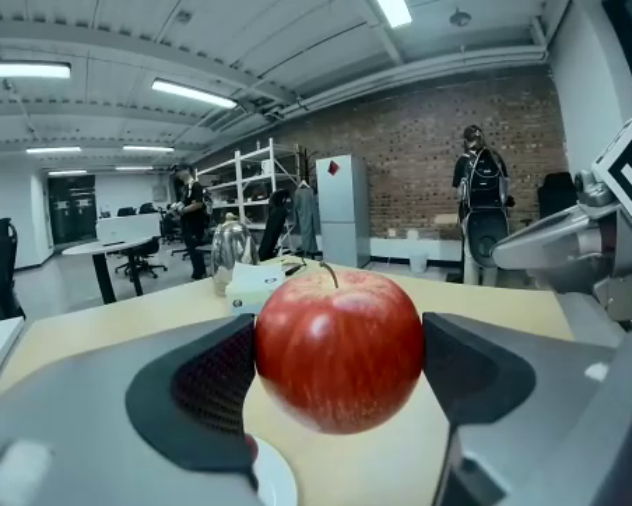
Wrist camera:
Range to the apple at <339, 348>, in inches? 2.6 in.
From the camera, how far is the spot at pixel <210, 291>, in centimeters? 65.2 cm.
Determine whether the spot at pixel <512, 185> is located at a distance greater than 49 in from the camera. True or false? True.
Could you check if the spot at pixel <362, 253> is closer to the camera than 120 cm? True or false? False.
